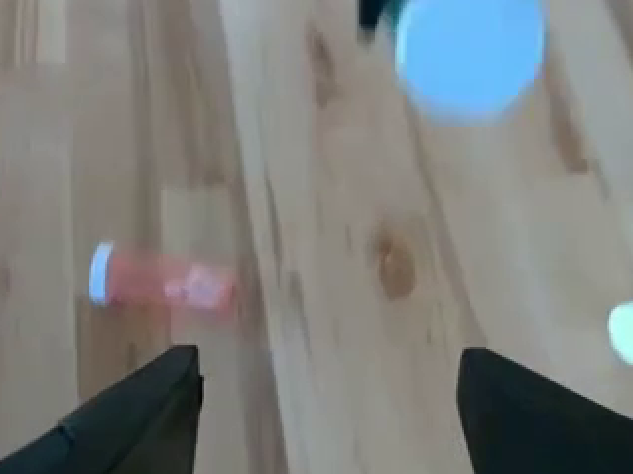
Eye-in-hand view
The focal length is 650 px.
(1) Which way, right or left, should the pink-red bottle be shifted to be centred horizontally in the image?
Solution: right
(2) Is the pink-red bottle too wide relative to a 4.9 centimeters gripper opening? Write 1 for yes and 0 for no.
Solution: 0
